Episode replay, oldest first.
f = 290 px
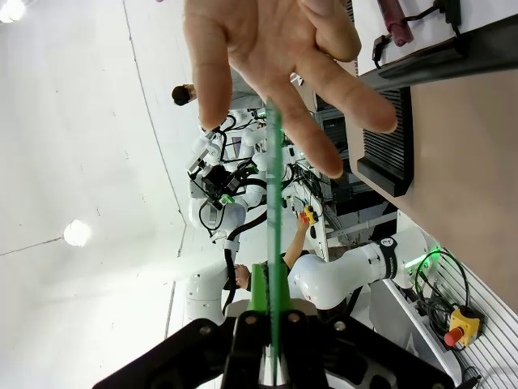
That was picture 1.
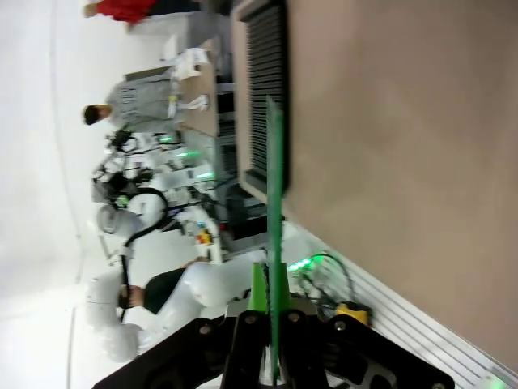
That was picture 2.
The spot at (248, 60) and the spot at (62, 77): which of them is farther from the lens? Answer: the spot at (62, 77)
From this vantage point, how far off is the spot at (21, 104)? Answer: about 3.20 metres
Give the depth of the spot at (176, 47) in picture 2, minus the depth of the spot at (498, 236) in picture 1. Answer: 2.87 metres
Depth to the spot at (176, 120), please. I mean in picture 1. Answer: about 4.44 metres
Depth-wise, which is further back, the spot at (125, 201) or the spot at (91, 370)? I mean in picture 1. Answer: the spot at (125, 201)
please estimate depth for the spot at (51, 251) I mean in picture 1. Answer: about 4.53 metres
